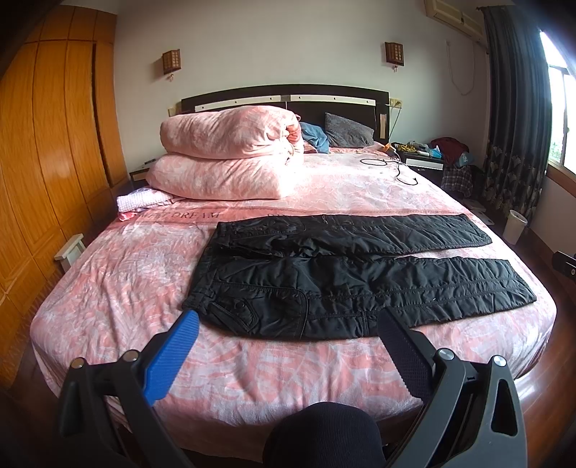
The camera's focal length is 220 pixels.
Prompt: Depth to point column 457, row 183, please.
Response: 1845 mm

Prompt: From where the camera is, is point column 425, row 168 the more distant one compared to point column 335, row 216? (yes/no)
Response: yes

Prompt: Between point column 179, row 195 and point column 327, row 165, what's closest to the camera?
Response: point column 179, row 195

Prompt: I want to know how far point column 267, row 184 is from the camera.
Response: 814 mm

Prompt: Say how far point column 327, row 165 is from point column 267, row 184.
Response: 578 mm

